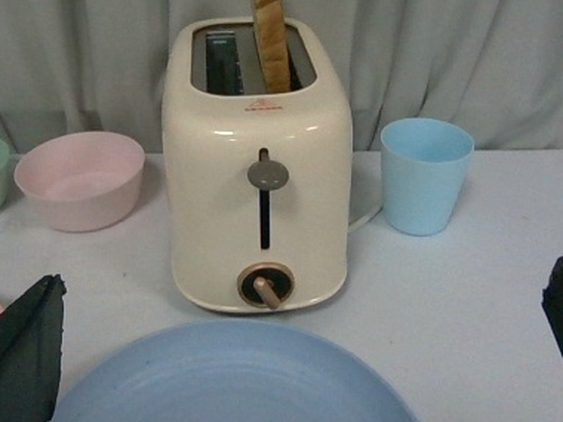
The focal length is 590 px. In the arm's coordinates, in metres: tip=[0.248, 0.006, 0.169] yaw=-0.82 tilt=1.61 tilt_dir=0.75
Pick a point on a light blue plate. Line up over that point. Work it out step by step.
Light blue plate: pixel (233, 413)
Going straight down, the gripper lands: below the image
Gap right in the image ~ -0.015 m
Gap up in the image ~ 0.163 m
Image right, in the arm's axes = (cos(yaw), sin(yaw)) = (cos(-0.82), sin(-0.82)) = (0.682, -0.731)
Image up, in the arm's axes = (-sin(yaw), cos(yaw)) = (0.731, 0.682)
Move = gap right * image right + gap up * image up = -0.015 * (0.682, -0.731) + 0.163 * (0.731, 0.682) = (0.109, 0.122) m
New position = tip + move = (0.248, 0.006) + (0.109, 0.122) = (0.357, 0.128) m
Distance to move = sqrt(0.109**2 + 0.122**2) = 0.164 m
Lined up already (within 0.02 m)? 0.164 >= 0.02, so no
